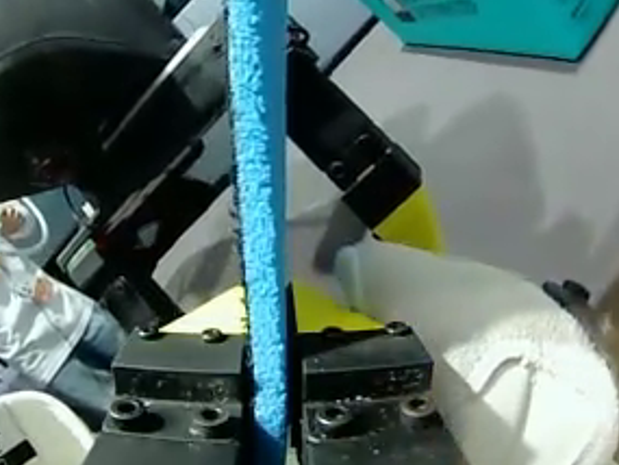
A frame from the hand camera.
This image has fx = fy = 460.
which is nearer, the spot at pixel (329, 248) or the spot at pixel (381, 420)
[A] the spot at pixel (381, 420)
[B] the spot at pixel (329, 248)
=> [A]
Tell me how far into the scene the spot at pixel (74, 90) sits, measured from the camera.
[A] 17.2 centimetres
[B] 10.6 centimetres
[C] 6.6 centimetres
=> [B]
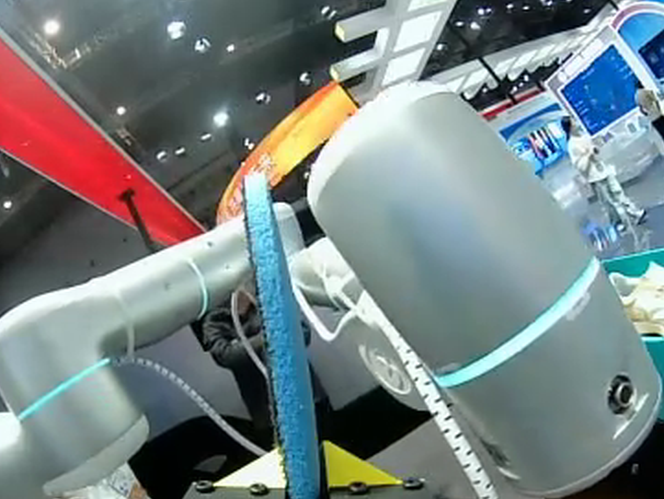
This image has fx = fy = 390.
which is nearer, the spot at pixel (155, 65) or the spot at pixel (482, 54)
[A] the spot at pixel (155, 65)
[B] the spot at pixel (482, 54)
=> [A]
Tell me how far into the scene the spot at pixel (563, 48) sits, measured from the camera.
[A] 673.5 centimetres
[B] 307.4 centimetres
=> [A]
